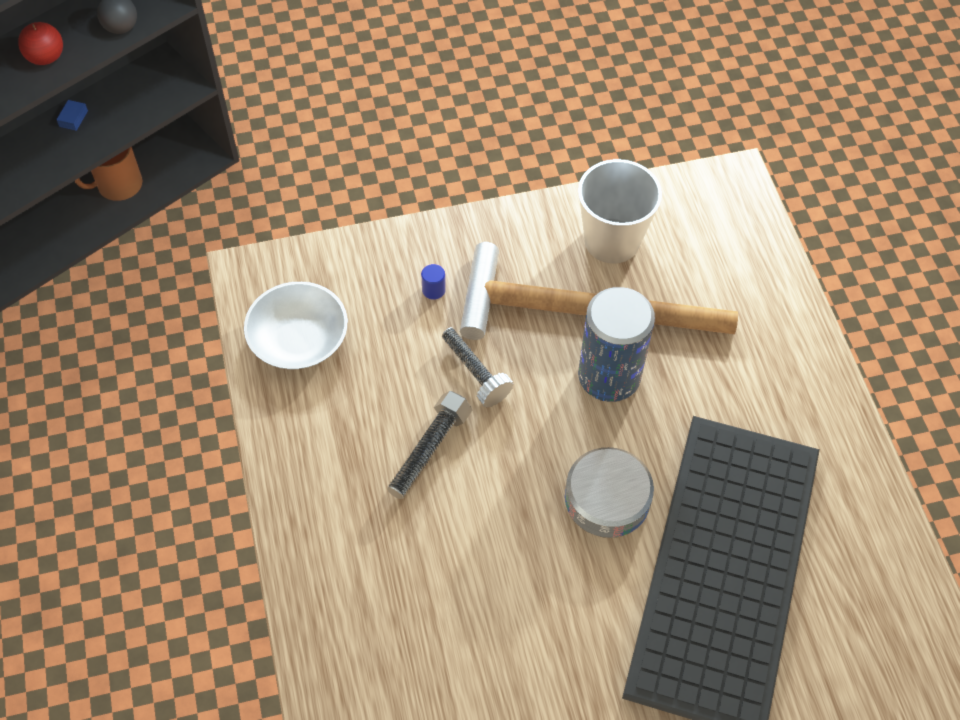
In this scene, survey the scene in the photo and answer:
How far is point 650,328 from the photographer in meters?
1.228

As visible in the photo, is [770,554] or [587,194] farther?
[587,194]

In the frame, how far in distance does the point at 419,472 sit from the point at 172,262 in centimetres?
140.6

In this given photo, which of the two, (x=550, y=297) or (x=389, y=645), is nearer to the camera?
(x=389, y=645)

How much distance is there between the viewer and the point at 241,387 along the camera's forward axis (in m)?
1.328

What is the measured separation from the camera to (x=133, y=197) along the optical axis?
2586 mm

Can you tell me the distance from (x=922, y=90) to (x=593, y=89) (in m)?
0.715

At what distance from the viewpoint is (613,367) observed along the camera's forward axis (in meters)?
1.257

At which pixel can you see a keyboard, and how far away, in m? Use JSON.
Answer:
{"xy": [723, 576], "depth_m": 1.210}

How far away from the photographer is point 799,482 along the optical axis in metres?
1.259

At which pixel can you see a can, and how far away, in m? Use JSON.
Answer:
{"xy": [608, 492], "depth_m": 1.231}

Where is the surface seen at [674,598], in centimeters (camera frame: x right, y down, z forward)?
(18.3, 22.4, 119.8)

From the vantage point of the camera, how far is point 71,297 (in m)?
2.475

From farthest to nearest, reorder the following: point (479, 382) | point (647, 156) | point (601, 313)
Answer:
1. point (647, 156)
2. point (479, 382)
3. point (601, 313)

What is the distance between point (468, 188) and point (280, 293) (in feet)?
4.269

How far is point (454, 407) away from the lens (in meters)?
1.282

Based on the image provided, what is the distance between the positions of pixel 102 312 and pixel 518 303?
1.336m

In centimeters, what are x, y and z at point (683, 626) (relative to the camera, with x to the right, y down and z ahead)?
(18.9, 24.7, 118.1)

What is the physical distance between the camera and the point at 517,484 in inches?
50.11
